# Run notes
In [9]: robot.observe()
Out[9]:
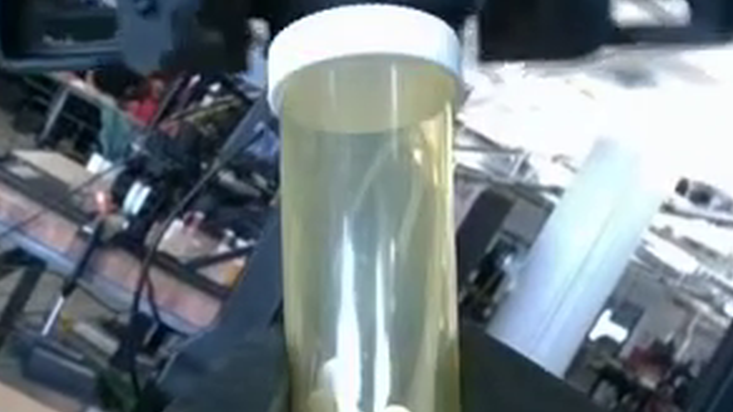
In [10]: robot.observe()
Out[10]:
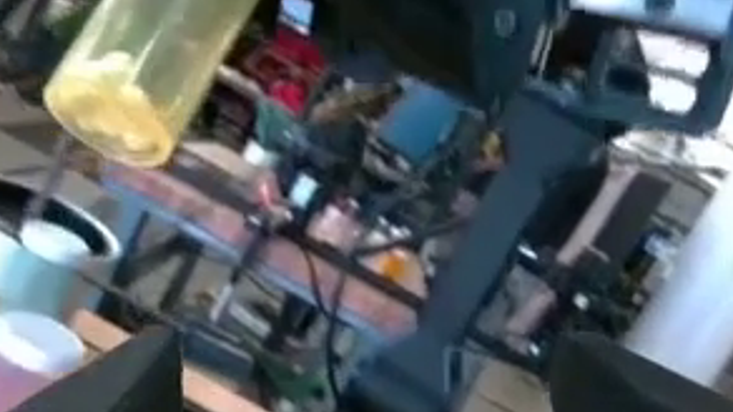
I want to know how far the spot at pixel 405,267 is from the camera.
Maybe 189.9 centimetres.
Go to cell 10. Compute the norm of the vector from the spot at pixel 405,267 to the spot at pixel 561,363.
Estimated: 179.8 centimetres.
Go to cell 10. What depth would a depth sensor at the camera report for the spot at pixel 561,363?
That's 10.6 centimetres.
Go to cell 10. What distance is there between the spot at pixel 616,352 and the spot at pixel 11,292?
It comes to 29.2 centimetres.
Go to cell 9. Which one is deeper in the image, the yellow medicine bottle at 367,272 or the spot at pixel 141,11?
I think the spot at pixel 141,11.
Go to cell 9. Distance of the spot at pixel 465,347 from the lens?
Its depth is about 9.9 centimetres.
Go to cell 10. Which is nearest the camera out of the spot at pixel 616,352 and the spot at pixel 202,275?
The spot at pixel 616,352, it seems.
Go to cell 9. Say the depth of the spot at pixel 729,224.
Roughly 405.7 centimetres from the viewpoint.
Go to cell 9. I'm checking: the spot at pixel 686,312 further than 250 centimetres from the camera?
yep
